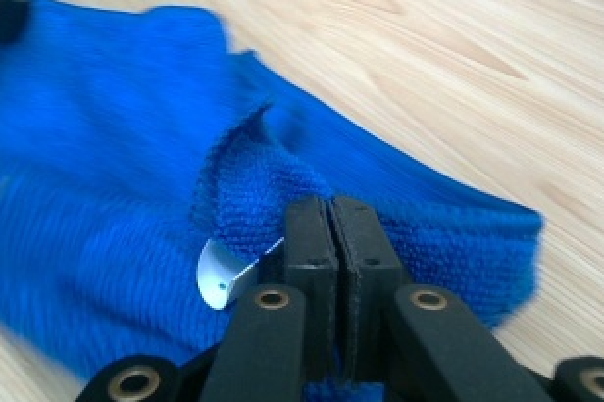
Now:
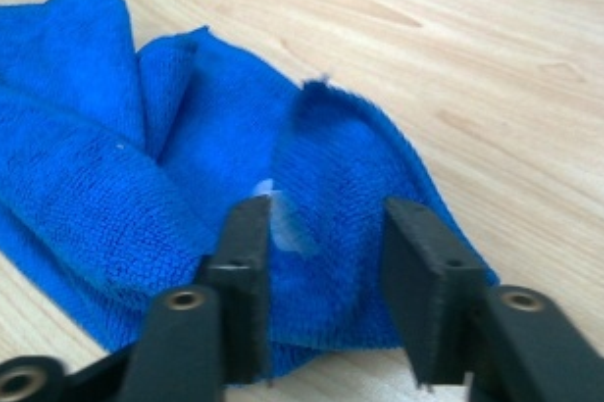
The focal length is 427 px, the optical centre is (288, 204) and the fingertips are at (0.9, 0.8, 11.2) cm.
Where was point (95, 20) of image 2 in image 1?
[195, 45]
